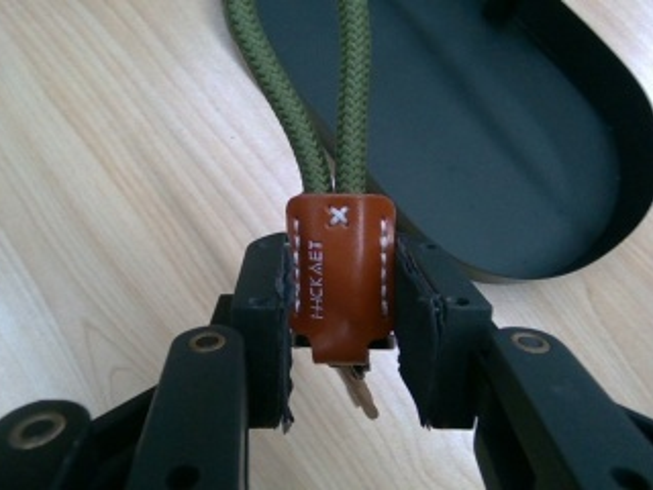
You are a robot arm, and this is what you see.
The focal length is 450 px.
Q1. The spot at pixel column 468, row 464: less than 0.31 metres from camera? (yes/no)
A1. yes

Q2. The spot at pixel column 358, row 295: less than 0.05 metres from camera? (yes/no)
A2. no

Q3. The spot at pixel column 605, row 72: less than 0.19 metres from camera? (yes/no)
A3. no

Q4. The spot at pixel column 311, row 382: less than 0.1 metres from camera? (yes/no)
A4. no

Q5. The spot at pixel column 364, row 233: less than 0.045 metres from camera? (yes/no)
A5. no

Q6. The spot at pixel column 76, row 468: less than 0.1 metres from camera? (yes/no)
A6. yes

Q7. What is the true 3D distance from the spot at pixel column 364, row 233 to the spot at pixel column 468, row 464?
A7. about 0.190 metres

